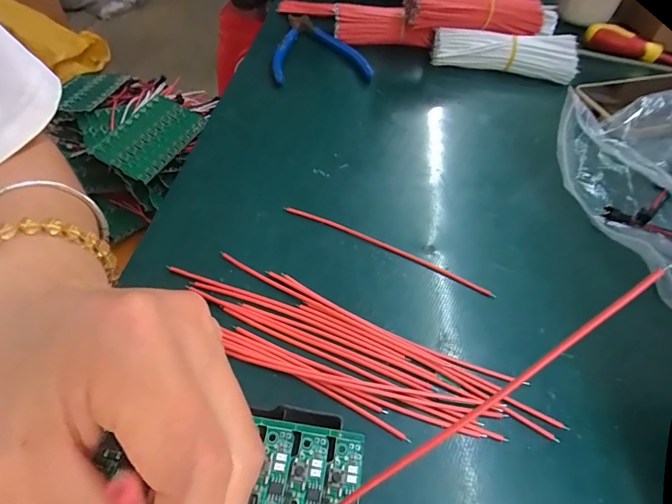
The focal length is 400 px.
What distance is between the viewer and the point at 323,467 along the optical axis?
15.4 centimetres

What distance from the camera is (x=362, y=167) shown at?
31.3 centimetres

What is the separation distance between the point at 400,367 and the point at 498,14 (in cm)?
37.6

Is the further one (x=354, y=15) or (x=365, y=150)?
(x=354, y=15)

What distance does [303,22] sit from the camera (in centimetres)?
45.0

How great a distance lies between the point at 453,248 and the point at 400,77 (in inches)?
9.04

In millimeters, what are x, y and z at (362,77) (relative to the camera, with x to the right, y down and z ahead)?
(27, -174, 395)

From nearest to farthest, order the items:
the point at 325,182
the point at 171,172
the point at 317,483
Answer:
1. the point at 317,483
2. the point at 325,182
3. the point at 171,172

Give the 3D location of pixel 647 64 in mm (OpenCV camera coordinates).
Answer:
(361, -217, 450)

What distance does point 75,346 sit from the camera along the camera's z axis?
0.317ft

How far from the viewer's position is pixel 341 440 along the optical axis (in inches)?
6.34

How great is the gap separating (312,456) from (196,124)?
1.750ft

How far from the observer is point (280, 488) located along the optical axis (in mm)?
149

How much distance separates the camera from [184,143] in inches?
22.53

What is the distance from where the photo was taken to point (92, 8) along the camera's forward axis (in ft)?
7.43

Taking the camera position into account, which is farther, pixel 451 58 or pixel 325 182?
pixel 451 58

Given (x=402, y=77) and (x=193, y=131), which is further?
(x=193, y=131)

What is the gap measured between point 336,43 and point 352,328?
33.3 cm

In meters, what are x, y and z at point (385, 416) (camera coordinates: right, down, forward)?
(0.024, 0.080, 0.191)

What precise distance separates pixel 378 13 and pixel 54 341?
0.43 m

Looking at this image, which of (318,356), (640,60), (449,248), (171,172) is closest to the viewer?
(318,356)

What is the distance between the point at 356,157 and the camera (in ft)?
1.04

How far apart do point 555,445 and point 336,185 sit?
0.20 m
